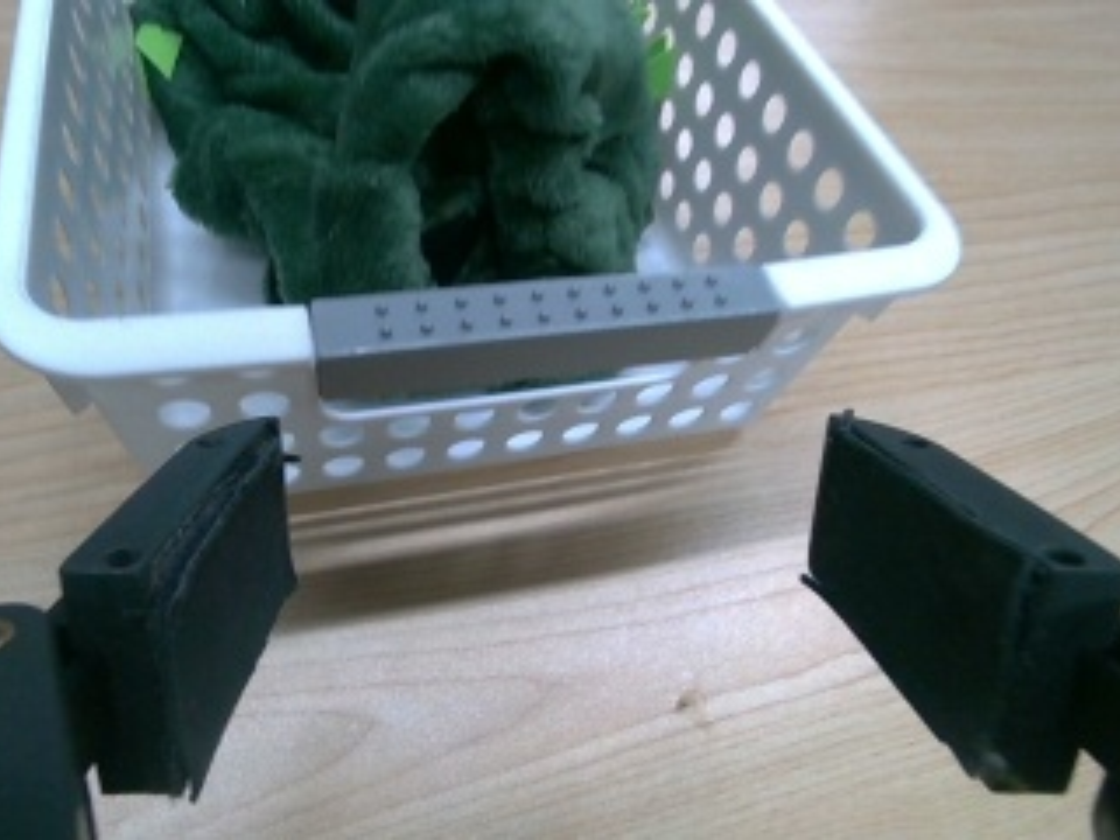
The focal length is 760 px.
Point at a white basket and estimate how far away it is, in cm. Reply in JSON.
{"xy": [82, 253], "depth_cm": 14.8}
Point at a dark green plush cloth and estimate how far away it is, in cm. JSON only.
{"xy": [414, 138], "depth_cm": 14.6}
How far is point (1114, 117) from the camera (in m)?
0.326
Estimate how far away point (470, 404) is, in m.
0.155
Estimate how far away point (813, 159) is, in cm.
17.7
